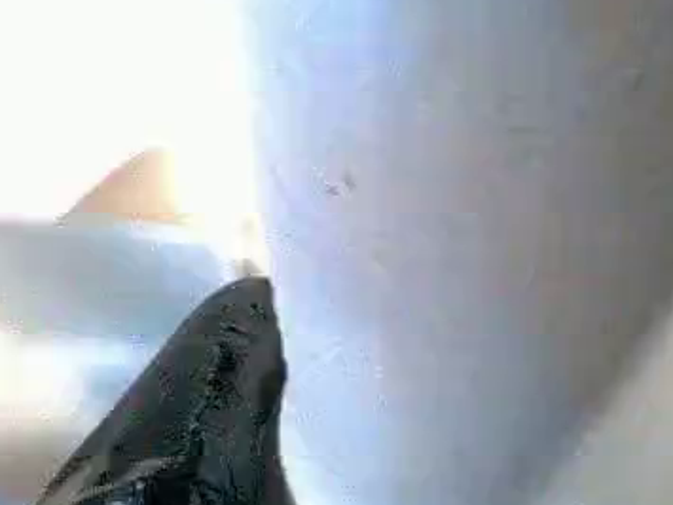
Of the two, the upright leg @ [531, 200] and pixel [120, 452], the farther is pixel [120, 452].
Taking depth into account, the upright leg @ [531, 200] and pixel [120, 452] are 1.8 inches apart.
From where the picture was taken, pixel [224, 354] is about 3.3 inches away.
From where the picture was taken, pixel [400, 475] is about 2.5 inches away.
